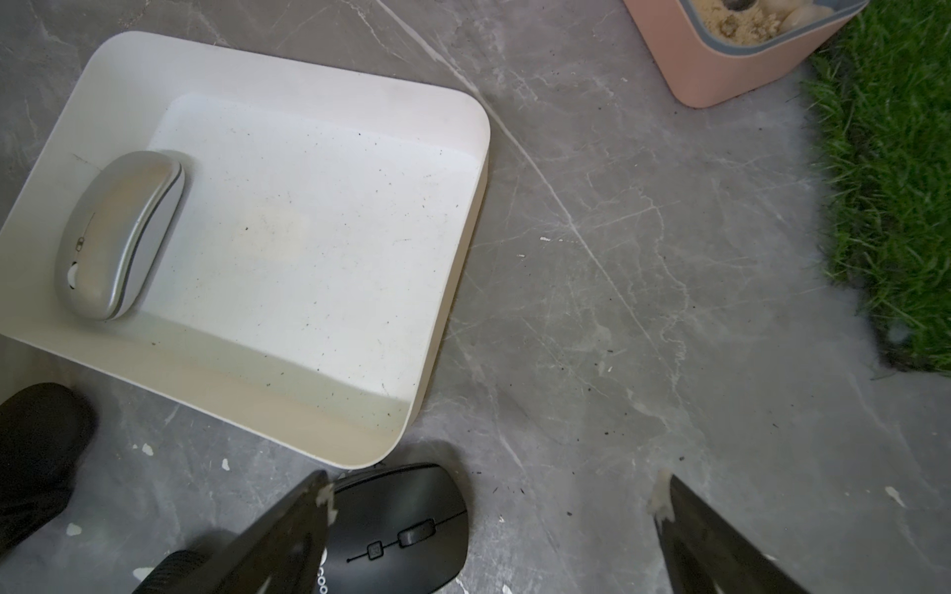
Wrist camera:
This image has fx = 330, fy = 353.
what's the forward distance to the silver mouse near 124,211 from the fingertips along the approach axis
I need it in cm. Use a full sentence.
Ignoring sideways offset, the silver mouse near 124,211 is ahead of the fingertips along the gripper's axis by 15.3 cm.
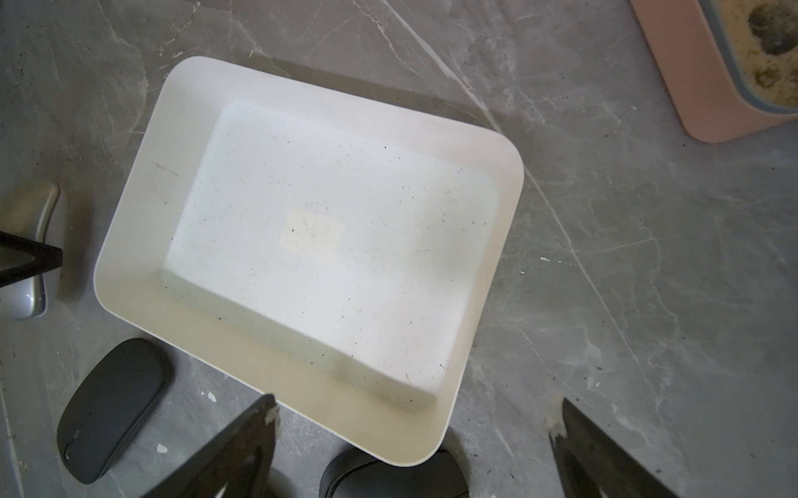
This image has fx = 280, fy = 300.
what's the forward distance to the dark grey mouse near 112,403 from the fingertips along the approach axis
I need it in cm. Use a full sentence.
Ignoring sideways offset, the dark grey mouse near 112,403 is ahead of the fingertips along the gripper's axis by 8.6 cm.
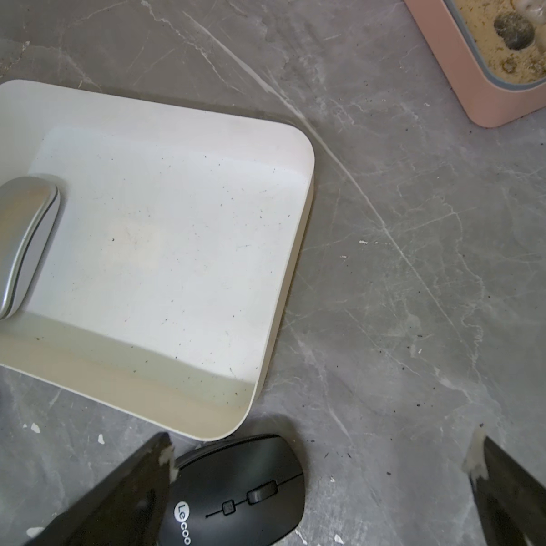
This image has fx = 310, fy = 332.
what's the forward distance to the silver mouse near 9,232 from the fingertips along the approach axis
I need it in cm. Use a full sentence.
Ignoring sideways offset, the silver mouse near 9,232 is ahead of the fingertips along the gripper's axis by 16.3 cm.
